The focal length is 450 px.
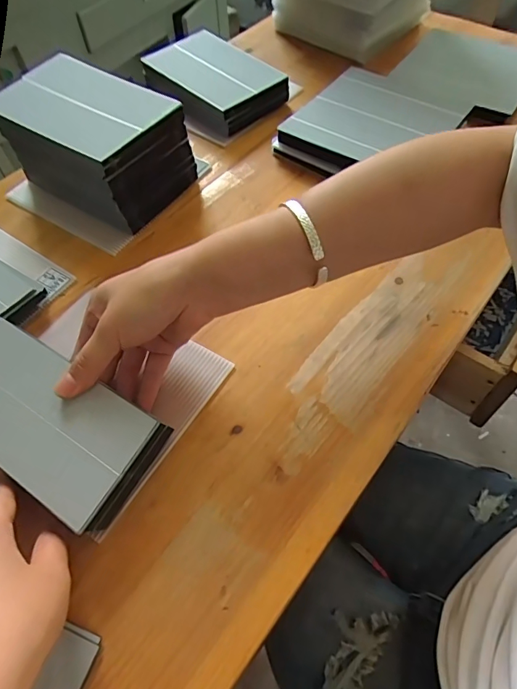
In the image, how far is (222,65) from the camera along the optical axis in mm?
541

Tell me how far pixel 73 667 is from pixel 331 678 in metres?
0.28

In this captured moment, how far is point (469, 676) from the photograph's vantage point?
31.2 cm

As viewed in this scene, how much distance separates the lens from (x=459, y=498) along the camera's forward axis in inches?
20.37

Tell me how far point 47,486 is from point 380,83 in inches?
21.14

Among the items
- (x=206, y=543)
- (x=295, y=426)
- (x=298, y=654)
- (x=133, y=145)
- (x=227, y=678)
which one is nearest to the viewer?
(x=227, y=678)

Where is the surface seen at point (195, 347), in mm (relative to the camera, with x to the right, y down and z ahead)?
(-53, 2, 372)

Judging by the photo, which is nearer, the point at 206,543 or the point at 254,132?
the point at 206,543

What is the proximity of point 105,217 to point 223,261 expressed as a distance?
0.747 feet

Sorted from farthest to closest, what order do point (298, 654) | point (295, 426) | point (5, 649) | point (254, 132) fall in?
1. point (254, 132)
2. point (298, 654)
3. point (295, 426)
4. point (5, 649)

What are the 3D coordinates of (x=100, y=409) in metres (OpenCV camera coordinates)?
(-0.105, 0.043, 0.295)

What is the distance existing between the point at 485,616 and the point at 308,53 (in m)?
0.68

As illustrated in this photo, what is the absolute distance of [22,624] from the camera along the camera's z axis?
20.1 centimetres

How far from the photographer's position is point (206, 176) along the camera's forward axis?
0.49 m

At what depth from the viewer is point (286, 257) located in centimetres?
28.5

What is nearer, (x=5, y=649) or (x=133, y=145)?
(x=5, y=649)

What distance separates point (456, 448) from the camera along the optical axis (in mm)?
1089

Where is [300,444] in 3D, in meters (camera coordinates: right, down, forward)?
(0.030, 0.073, 0.327)

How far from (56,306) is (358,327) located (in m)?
0.27

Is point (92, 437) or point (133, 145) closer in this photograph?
point (92, 437)

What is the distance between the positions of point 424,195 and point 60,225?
354 millimetres

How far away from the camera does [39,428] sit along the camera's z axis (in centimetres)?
29.5

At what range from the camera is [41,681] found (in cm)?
25.0
